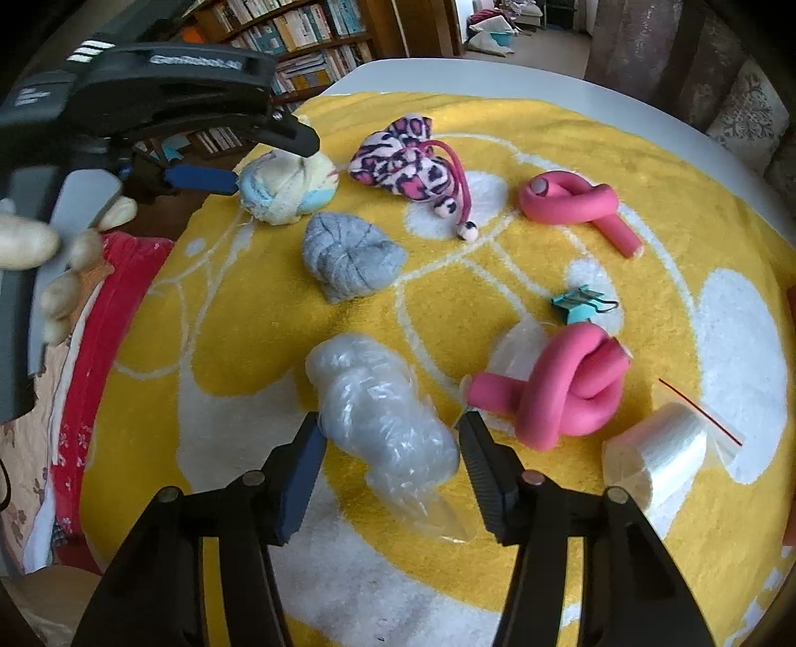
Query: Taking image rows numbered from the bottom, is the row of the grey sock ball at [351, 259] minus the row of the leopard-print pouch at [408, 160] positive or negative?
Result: Negative.
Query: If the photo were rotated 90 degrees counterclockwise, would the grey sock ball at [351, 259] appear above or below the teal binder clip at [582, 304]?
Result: Below.
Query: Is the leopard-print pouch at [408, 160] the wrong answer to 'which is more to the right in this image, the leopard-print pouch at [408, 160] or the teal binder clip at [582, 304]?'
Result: Yes.
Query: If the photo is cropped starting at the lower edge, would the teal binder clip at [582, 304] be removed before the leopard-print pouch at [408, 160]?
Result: Yes.
